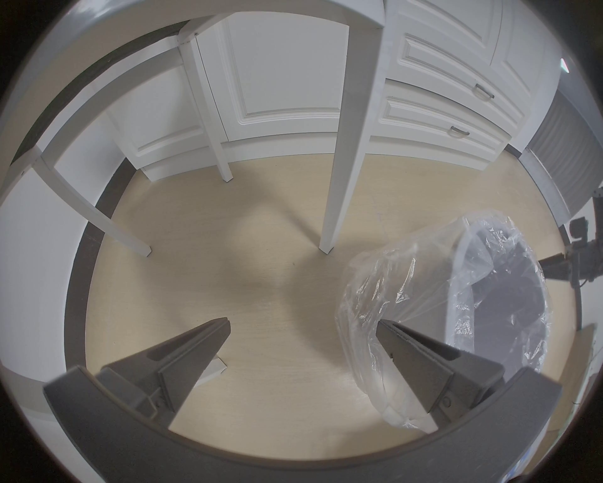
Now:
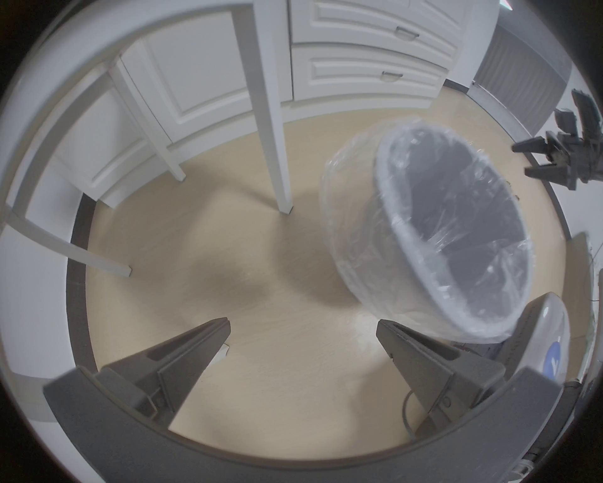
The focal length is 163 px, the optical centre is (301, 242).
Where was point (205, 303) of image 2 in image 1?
[216, 316]
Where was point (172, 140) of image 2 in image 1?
[228, 138]
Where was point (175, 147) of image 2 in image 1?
[230, 146]
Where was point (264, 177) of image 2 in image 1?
[312, 205]
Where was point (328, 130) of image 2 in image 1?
[385, 173]
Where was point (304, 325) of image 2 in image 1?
[309, 372]
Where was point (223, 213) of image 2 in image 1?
[261, 231]
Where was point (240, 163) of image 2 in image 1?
[290, 183]
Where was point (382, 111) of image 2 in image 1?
[440, 165]
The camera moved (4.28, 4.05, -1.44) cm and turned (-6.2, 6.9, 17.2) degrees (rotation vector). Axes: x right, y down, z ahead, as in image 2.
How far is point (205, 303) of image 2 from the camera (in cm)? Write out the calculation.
Same point in image 1: (216, 316)
Lens distortion: too large to triangulate
Depth ≈ 30.6 cm
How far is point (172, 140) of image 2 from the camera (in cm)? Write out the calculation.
Same point in image 1: (228, 138)
Lens distortion: too large to triangulate
Depth ≈ 36.1 cm
